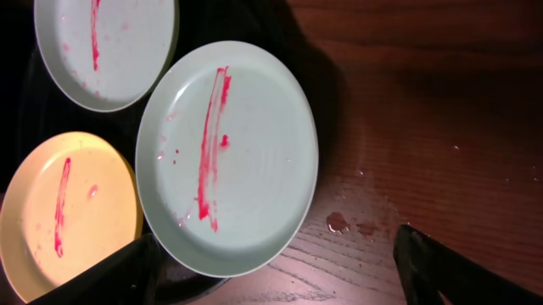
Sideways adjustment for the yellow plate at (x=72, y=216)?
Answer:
0.217 m left.
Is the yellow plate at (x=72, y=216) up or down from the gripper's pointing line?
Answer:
Down.
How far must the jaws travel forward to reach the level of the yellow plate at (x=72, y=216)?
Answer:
0.169 m.
